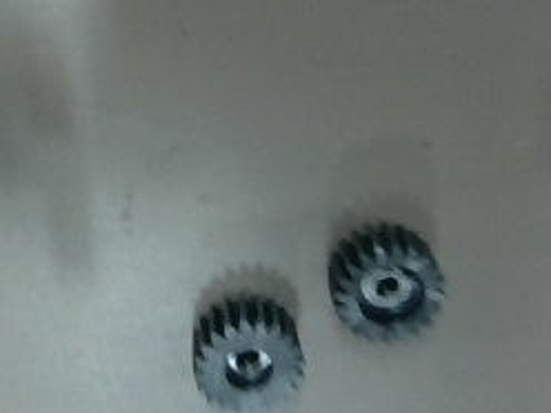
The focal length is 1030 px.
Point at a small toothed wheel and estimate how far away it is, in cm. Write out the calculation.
Position in the image: (385, 276)
Edges: (363, 229), (405, 334)
Apparent size = √((405 - 363)² + (334 - 229)²) = 113 px
True size ≈ 2.2 cm
Depth = focal length × true size / apparent size = 1030 × 2.2 / 113 = 20.1 cm
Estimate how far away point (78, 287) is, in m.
0.203
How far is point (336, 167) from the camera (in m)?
0.200
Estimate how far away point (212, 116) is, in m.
0.194
